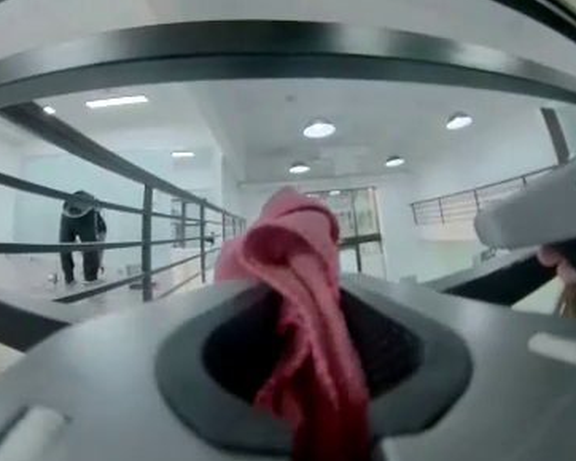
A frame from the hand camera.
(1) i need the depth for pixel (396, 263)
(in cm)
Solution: 789 centimeters
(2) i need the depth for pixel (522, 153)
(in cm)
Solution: 357 centimeters
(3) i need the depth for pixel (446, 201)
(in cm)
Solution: 609 centimeters
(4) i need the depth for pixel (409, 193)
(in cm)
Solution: 787 centimeters
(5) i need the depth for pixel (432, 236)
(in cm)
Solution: 687 centimeters
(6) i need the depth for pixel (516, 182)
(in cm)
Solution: 385 centimeters
